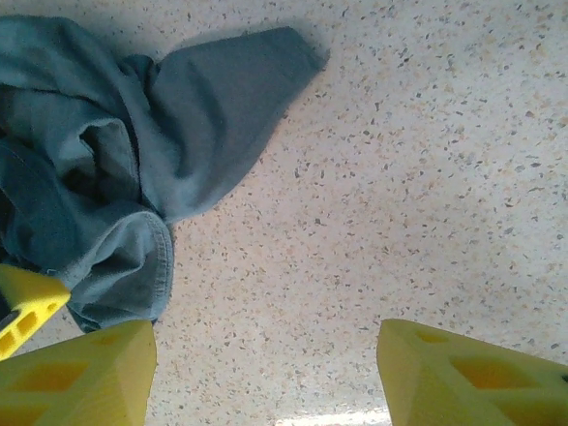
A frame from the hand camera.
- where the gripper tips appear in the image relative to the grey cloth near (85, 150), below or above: below
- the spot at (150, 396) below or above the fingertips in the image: below
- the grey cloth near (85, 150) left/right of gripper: left
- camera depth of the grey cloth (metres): 0.251
